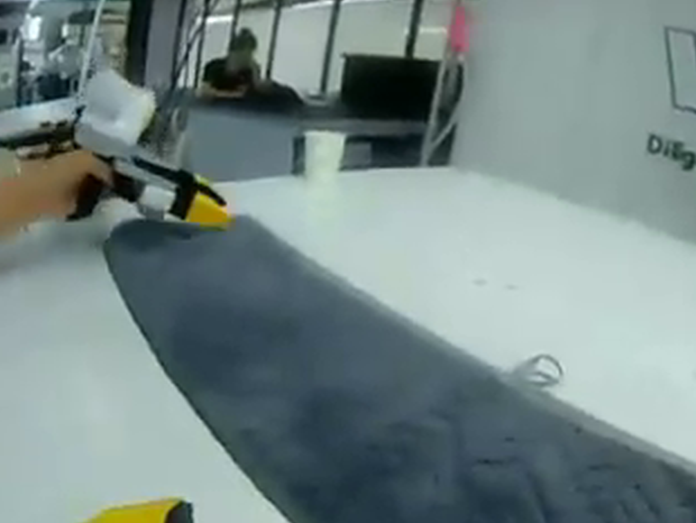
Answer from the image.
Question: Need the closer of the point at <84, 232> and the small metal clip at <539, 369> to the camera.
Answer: small metal clip at <539, 369>

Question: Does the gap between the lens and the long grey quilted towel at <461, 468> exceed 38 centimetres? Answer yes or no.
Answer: no

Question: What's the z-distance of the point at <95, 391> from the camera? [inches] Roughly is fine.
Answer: 10

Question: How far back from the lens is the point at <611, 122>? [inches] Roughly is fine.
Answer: 88

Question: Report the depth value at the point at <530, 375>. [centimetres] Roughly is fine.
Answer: 30

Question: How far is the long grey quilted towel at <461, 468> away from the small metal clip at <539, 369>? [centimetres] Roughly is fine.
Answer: 13

